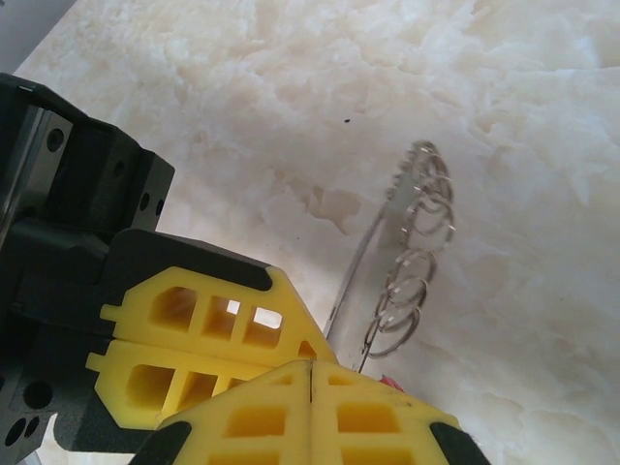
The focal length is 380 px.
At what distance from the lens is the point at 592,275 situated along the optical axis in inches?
7.64

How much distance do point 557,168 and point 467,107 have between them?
0.069 meters

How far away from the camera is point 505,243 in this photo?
214 millimetres

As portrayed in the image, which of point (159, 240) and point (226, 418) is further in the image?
point (159, 240)

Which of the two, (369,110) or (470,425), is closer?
(470,425)

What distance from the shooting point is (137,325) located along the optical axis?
0.288ft

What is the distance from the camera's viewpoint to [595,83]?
8.93 inches

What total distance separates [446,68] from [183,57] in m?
0.260

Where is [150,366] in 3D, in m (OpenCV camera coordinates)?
(-0.040, 0.032, 0.094)

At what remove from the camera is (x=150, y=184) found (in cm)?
13.2

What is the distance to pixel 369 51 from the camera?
29.8cm

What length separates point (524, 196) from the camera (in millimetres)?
219

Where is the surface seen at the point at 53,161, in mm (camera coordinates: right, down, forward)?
(-65, -19, 96)

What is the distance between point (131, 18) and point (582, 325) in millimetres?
529

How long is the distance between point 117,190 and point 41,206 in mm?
26

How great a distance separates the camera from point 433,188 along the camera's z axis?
241 millimetres

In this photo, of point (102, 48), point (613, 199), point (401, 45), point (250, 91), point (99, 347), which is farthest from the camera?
point (102, 48)
